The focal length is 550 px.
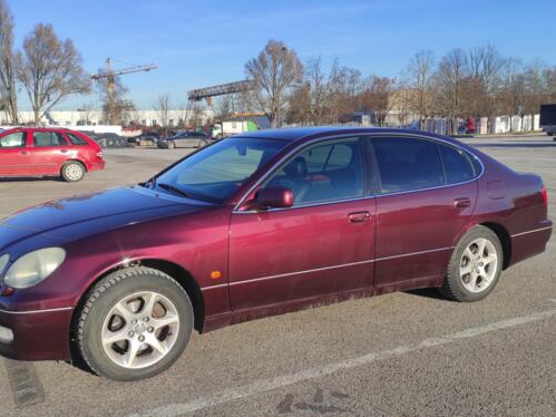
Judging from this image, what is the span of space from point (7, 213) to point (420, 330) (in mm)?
8318

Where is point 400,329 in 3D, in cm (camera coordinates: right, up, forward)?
(96, -95, 425)

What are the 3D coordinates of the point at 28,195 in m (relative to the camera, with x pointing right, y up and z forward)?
(-5.74, 0.29, 12.48)

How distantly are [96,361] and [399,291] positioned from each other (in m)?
2.59

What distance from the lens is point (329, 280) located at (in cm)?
405

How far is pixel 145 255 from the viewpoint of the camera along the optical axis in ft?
11.0

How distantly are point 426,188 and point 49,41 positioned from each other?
58957 mm

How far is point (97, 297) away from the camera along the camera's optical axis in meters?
3.25

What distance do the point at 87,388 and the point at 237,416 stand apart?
1.00 meters

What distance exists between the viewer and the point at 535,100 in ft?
228

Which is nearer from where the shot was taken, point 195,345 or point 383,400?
point 383,400

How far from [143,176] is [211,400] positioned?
1420 cm

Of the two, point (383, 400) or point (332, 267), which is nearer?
point (383, 400)

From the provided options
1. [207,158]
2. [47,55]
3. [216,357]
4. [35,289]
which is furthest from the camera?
[47,55]

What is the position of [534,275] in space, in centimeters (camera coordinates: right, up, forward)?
(269, -71, 574)

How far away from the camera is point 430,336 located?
162 inches

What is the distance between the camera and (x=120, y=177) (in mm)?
16643

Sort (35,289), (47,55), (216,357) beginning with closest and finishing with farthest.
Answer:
(35,289) → (216,357) → (47,55)

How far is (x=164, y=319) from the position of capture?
3479mm

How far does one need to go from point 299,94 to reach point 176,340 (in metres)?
63.3

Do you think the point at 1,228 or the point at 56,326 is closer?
the point at 56,326

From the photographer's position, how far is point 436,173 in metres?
4.71

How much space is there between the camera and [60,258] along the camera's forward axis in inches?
127
